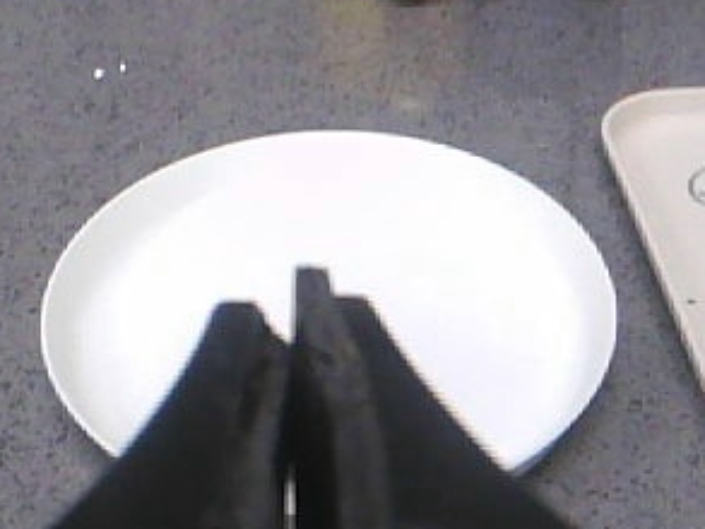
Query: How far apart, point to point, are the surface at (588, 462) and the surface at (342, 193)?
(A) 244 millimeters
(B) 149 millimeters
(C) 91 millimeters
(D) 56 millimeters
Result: B
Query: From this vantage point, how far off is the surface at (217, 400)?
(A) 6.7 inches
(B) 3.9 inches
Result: B
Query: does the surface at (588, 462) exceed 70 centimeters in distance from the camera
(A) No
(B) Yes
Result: A
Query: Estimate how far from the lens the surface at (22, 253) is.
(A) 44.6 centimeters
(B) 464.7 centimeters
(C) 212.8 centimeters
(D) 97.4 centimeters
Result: A
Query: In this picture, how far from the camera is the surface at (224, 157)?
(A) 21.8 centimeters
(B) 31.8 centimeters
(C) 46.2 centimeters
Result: C
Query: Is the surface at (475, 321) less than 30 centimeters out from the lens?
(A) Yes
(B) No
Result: B
